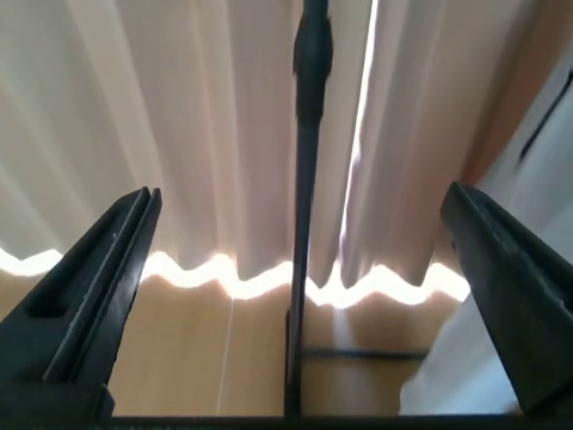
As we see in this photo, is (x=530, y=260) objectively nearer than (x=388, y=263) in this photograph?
Yes

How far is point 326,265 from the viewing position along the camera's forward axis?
1057mm

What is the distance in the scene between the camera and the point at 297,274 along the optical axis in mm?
604

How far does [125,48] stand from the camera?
2.064ft

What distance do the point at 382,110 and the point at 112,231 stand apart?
0.640 metres

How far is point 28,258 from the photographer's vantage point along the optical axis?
110.7 cm

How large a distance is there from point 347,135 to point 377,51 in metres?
0.168

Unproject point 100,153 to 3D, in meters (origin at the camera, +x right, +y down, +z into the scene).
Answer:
(-0.402, -0.134, 0.813)

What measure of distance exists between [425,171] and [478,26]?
29.6cm

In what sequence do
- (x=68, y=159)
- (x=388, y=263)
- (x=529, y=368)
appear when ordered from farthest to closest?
(x=388, y=263), (x=68, y=159), (x=529, y=368)

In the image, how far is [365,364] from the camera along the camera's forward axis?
38.34 inches

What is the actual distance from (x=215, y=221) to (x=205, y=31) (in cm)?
50.9

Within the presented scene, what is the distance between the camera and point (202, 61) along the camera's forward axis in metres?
0.657

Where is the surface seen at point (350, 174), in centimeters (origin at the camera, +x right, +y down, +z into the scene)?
(13.3, -8.6, 81.8)

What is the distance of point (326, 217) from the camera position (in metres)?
0.916

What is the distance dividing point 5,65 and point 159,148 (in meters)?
0.299

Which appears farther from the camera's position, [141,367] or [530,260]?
[141,367]

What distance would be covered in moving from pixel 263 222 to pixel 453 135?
462mm

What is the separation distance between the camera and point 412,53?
0.616m

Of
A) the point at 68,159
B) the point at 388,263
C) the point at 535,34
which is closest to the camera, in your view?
the point at 535,34

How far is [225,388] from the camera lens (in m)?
0.969

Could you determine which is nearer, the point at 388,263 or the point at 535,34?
the point at 535,34

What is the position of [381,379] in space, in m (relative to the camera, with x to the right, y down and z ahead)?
(0.232, 0.403, 0.951)
